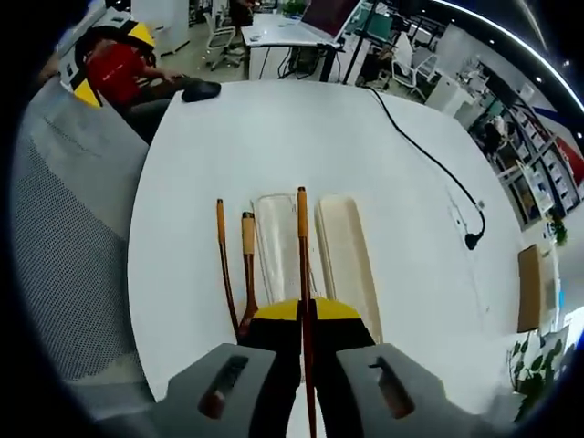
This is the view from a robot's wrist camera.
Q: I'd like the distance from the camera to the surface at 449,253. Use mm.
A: 279mm.
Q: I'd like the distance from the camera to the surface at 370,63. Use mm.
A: 1614mm.
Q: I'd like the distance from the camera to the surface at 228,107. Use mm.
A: 345mm.
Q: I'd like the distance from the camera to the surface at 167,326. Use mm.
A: 155mm.
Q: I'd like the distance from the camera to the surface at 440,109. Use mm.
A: 2226mm.
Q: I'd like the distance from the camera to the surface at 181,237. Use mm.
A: 209mm.
